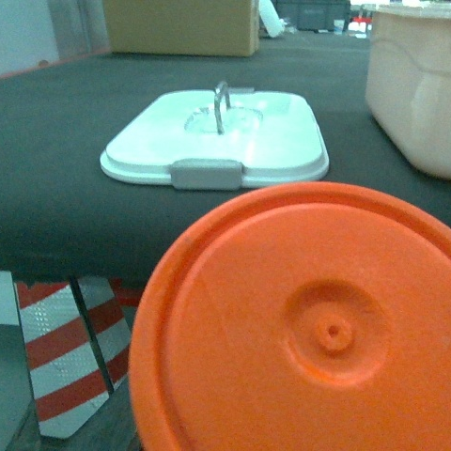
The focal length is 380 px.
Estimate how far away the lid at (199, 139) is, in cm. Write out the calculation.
Physical size ≈ 23.8 cm
Opposite edges: (110, 141), (322, 137)
Size in pixels = √((322 − 110)² + (141 − 137)²) = 212 px
Distance = focal length × physical size ÷ size in pixels = 380 × 23.8 ÷ 212 = 42.7 cm
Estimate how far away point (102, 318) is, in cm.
79.3
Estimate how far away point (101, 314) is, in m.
0.786
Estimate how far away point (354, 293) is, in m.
0.074
